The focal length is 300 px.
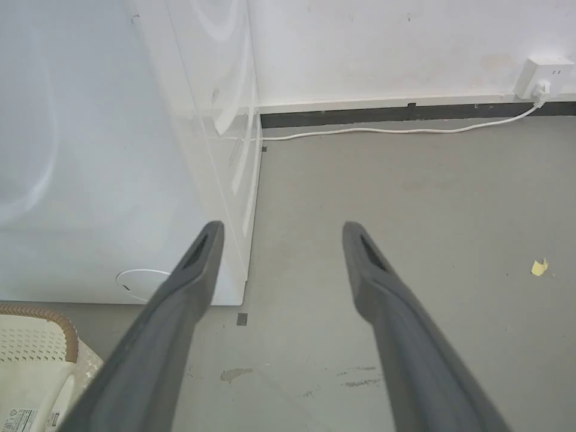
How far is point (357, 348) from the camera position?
0.439 m

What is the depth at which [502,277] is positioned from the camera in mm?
500

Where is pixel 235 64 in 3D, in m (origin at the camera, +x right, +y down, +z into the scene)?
(-0.081, -0.235, 0.448)

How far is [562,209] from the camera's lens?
22.92 inches

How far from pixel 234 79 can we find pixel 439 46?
500 mm

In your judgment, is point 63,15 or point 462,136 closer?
point 63,15

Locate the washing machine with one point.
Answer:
[103, 150]

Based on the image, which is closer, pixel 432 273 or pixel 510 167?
pixel 432 273

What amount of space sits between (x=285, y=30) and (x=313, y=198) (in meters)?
0.372

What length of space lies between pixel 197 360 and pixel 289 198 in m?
0.356

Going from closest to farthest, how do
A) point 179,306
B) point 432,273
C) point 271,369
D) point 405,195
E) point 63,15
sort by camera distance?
1. point 179,306
2. point 63,15
3. point 271,369
4. point 432,273
5. point 405,195

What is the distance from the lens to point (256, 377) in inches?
16.48

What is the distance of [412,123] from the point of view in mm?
770

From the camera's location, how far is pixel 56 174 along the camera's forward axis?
24.8 cm

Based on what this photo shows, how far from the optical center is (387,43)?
2.131 feet

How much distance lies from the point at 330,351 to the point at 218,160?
31.8 cm

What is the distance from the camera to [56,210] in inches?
11.22

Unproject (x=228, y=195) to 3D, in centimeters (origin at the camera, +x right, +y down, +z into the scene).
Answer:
(-7.7, -2.6, 38.2)
